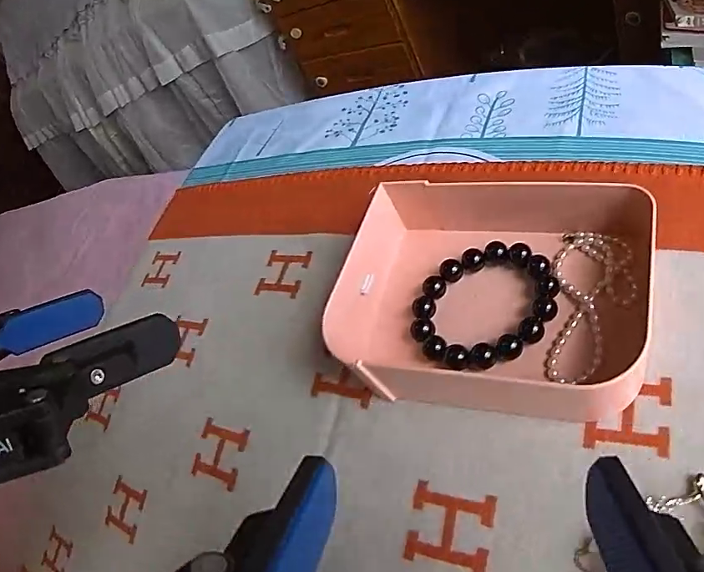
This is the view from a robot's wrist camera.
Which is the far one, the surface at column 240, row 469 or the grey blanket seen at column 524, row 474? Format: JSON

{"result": "surface at column 240, row 469"}

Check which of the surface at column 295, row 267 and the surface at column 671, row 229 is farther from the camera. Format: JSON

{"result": "surface at column 295, row 267"}

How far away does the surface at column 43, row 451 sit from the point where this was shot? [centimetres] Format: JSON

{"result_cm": 12}

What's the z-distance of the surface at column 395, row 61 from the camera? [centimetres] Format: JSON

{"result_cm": 121}

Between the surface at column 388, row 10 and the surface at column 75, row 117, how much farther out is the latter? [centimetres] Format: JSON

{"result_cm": 57}

